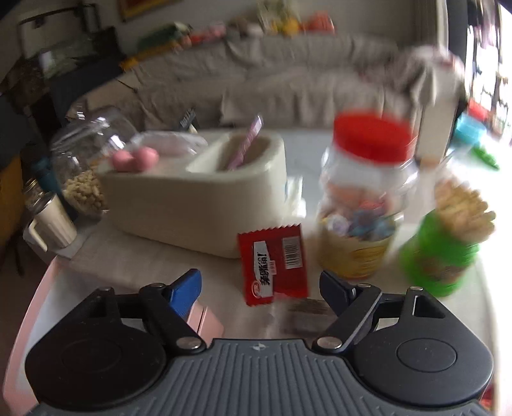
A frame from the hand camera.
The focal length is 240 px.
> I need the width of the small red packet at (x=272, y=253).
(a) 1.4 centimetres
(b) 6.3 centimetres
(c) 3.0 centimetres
(b) 6.3 centimetres
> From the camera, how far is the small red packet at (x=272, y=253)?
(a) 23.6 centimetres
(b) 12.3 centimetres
(a) 23.6 centimetres
